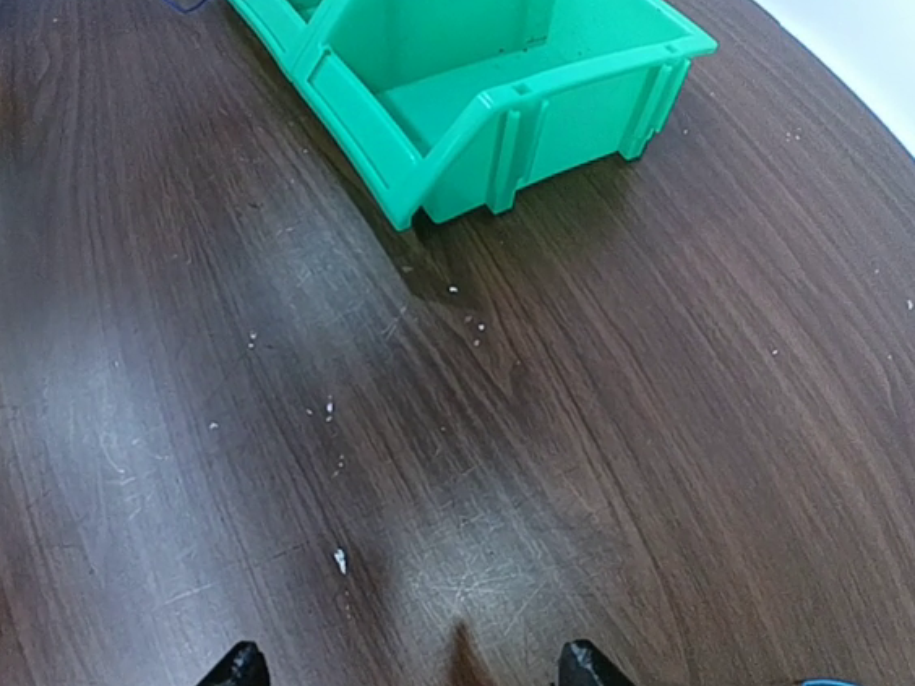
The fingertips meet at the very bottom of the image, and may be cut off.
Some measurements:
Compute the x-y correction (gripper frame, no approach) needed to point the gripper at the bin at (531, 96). right 4.5 centimeters and up 11.1 centimeters
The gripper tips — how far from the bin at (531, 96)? approximately 19.0 centimeters
